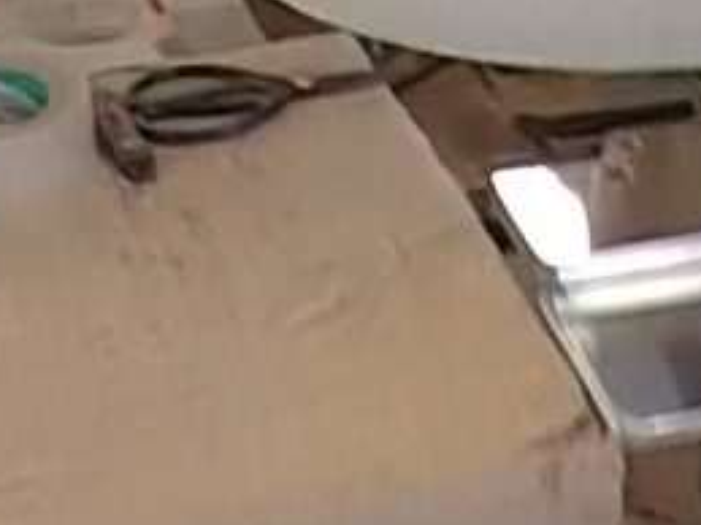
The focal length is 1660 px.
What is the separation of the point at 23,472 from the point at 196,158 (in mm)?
311

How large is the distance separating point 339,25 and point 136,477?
0.529 m

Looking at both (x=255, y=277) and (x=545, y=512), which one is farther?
(x=255, y=277)

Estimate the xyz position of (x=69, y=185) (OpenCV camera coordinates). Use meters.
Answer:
(-0.170, -0.047, 1.052)

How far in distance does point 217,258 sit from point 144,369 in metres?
0.117

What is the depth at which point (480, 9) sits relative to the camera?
4.083ft

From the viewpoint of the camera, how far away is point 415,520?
2.838ft

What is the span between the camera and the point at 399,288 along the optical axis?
98.4 centimetres

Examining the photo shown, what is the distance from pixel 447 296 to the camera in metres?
0.971

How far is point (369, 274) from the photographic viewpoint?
3.256ft

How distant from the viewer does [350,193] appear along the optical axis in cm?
106.0

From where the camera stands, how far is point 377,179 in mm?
1068

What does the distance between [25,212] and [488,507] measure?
1.180 ft

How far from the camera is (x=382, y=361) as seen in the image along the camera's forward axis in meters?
0.931

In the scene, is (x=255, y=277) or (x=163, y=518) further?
(x=255, y=277)

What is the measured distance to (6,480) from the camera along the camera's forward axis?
85.0 centimetres

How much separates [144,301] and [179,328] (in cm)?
2.8

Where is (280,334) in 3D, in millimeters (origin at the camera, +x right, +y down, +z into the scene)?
(-39, 41, 964)

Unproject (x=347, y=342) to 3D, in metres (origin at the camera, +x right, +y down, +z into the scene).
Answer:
(-0.001, 0.045, 0.947)

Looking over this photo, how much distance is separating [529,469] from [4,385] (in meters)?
0.282

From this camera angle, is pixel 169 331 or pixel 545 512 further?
pixel 169 331
